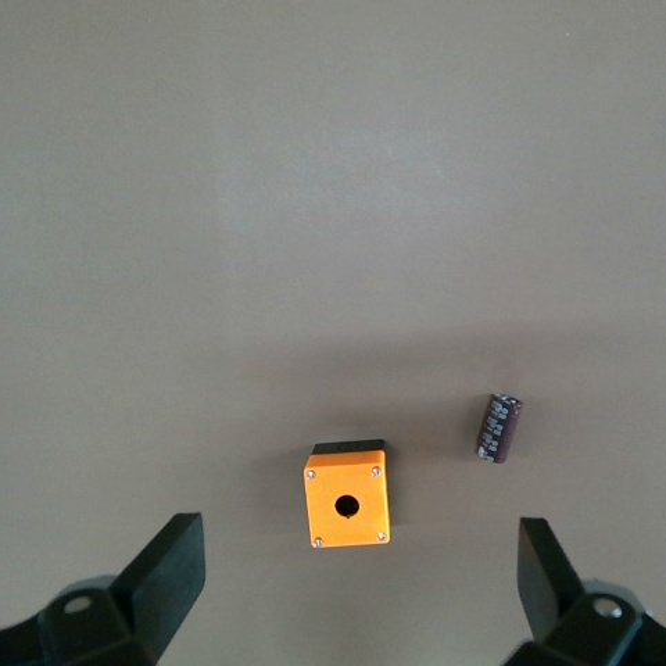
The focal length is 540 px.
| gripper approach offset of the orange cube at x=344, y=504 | 0.315 meters |
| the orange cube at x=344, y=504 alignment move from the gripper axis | 0.038 meters to the left and 0.132 meters down |
